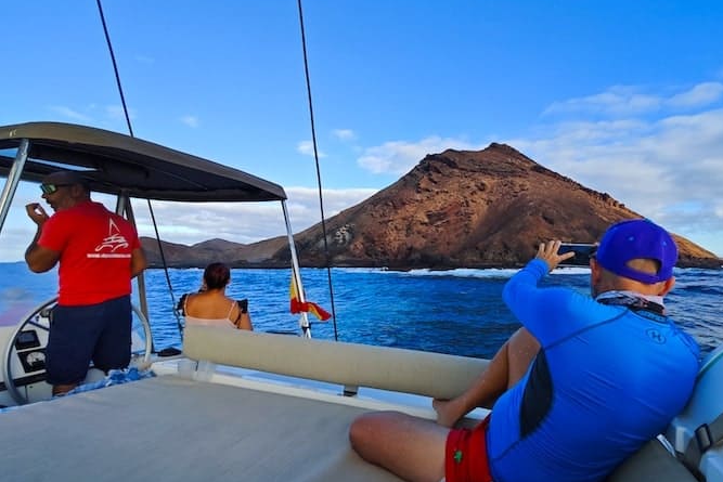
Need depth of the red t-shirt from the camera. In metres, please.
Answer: 2.72
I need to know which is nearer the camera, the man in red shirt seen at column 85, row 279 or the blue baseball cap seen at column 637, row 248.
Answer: blue baseball cap
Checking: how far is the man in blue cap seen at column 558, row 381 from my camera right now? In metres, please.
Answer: 1.43
